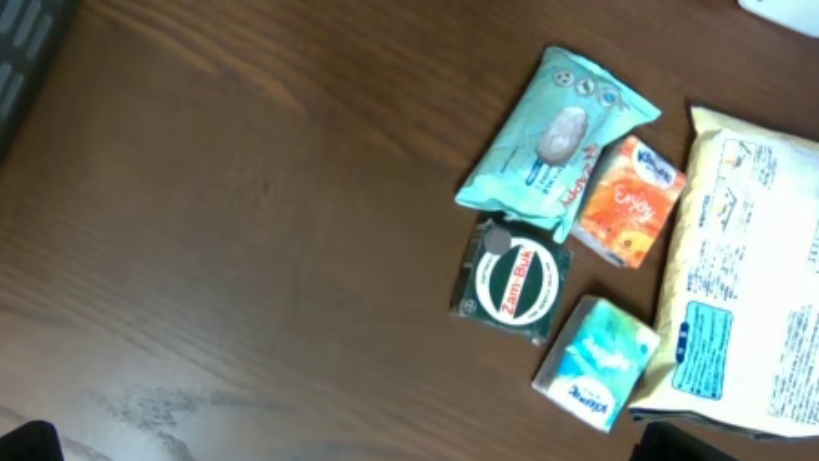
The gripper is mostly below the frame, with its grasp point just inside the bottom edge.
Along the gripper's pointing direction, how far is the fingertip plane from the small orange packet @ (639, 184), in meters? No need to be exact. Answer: 0.29 meters
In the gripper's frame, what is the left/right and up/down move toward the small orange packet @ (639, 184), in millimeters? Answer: 192 millimeters to the right, 59 millimeters down
